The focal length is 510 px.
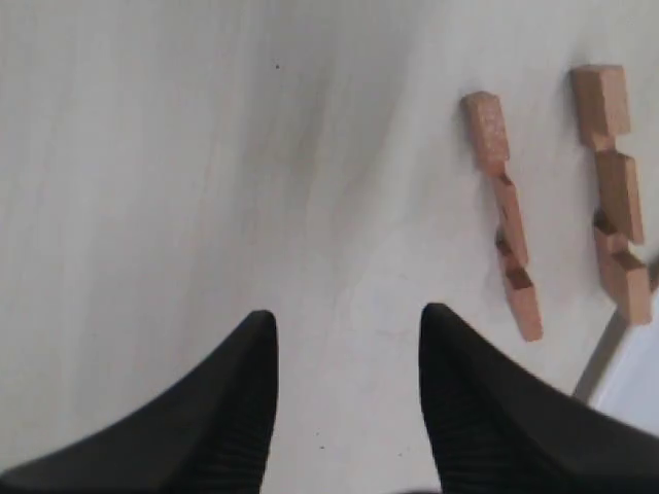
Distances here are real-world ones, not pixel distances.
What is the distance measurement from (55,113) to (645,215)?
0.202 meters

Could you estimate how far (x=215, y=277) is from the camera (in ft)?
0.626

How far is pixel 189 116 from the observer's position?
0.174 m

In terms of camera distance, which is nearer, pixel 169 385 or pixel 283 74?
pixel 283 74

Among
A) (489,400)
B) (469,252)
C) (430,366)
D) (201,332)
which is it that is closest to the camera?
(489,400)

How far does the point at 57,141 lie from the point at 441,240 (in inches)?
5.50

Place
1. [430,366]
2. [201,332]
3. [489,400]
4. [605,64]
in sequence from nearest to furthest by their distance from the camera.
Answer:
[489,400] < [430,366] < [605,64] < [201,332]

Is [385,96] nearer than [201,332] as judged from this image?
Yes

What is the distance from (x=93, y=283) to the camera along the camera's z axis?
0.197 m

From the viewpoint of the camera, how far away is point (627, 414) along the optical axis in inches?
7.38

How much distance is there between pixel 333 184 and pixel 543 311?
0.286ft

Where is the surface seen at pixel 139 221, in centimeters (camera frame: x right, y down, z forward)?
(-6.9, -0.2, 18.7)

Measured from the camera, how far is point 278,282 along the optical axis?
18.9 cm

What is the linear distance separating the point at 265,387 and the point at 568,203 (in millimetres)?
121

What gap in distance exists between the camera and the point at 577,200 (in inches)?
6.64

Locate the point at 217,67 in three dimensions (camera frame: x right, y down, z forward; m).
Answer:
(-0.036, -0.053, 0.168)

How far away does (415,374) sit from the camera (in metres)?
0.194

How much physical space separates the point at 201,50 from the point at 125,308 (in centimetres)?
10.2

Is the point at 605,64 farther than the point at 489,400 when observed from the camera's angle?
Yes

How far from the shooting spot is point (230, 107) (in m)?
0.171

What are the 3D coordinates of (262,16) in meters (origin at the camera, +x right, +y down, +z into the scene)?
(-0.021, -0.067, 0.162)

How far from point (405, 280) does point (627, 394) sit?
0.090 meters

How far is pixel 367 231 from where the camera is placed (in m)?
0.180
